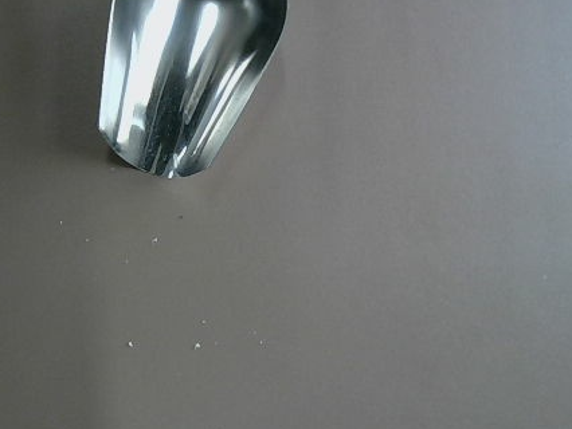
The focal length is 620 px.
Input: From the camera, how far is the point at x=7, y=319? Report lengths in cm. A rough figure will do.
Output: 36 cm
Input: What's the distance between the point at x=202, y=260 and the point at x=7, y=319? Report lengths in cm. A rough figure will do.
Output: 12 cm
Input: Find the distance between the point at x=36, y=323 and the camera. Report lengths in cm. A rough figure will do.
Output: 36 cm
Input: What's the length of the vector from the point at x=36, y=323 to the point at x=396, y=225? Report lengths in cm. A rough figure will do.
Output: 22 cm
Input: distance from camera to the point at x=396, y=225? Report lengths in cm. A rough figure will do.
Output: 39 cm
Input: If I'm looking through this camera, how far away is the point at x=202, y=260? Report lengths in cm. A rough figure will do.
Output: 37 cm
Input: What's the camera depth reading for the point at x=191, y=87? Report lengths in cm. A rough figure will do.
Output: 35 cm
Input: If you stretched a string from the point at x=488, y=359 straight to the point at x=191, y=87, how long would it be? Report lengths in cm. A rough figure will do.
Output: 25 cm
